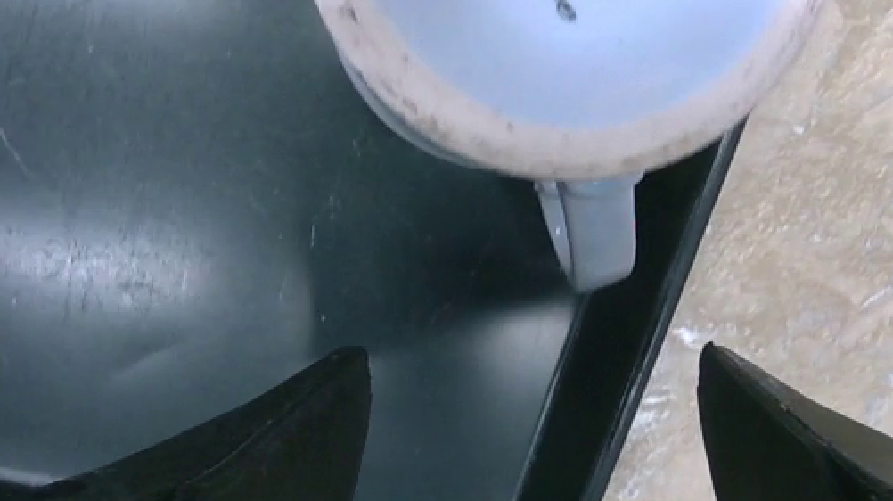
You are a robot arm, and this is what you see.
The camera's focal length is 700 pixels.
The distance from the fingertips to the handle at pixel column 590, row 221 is 4 centimetres.
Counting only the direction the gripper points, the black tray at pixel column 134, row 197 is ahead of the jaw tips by 4 centimetres.
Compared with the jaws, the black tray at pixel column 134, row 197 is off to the left.
